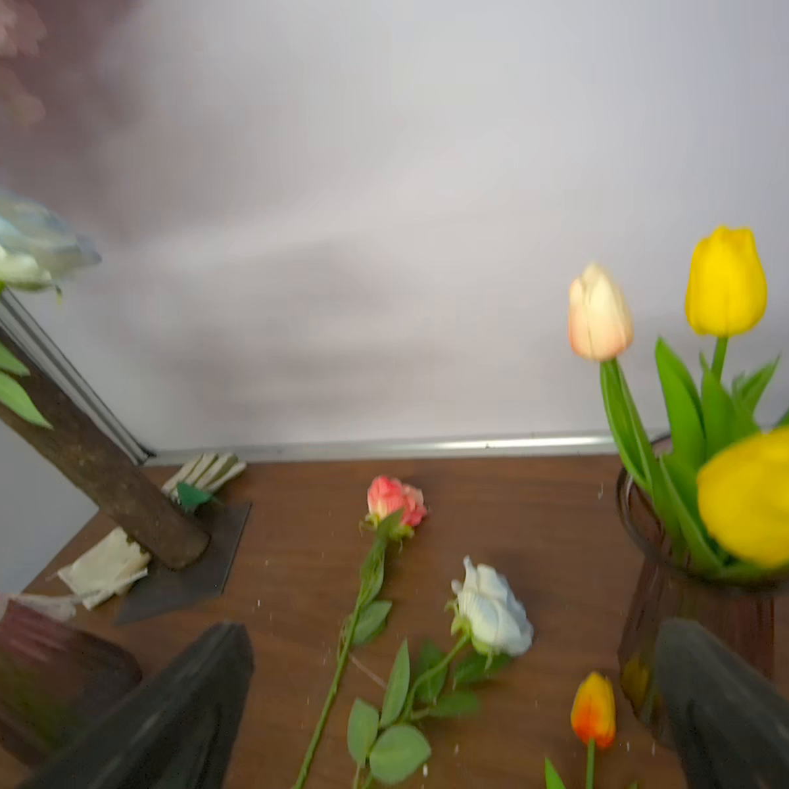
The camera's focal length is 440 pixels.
Operator: To grab the yellow tulip at pixel (779,488), should the gripper head right or left in the camera's view?
Robot: right
Operator: Would the claim 'the yellow tulip at pixel (779,488) sits to the left of the cream tulip at pixel (599,319) from the camera's view' be accurate?
Robot: no
Operator: In which direction, right or left, would the orange tulip at pixel (595,697) travel across the frame if it were taken away from the middle?
Robot: right
Operator: If the arm drove the camera straight at either of the yellow tulip at pixel (779,488) or the orange tulip at pixel (595,697) at the same speed, which would leave less time to stop before impact?
Robot: the yellow tulip
Operator: Pushed sideways the short way to the frame's border, which border does the cream tulip at pixel (599,319) hit, right or left?
Robot: right
